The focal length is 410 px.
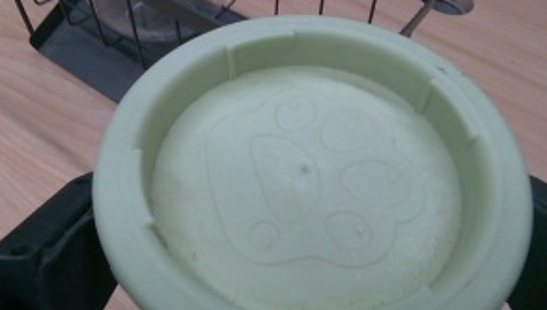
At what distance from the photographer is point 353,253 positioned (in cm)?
6.9

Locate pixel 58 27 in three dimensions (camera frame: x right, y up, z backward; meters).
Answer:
(-0.155, 0.092, -0.285)

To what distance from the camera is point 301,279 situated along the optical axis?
66mm

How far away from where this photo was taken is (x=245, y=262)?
6.7 centimetres

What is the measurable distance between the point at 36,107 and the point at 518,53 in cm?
36.3

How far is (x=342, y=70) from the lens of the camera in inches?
3.57

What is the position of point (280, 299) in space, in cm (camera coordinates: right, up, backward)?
(0.1, -2.3, -6.4)

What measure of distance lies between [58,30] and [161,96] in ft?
0.85

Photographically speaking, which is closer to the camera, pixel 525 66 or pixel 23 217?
pixel 23 217

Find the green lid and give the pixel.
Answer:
(308, 180)

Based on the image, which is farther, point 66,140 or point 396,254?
point 66,140

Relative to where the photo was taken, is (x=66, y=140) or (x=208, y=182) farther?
(x=66, y=140)

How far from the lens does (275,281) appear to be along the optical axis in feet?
0.21

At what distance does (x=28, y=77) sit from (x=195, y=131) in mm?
246

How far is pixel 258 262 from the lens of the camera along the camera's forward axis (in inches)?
2.65

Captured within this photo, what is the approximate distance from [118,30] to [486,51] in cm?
28.1

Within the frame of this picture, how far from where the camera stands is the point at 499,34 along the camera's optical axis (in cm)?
34.7

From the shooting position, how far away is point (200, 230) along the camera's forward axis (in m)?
0.07
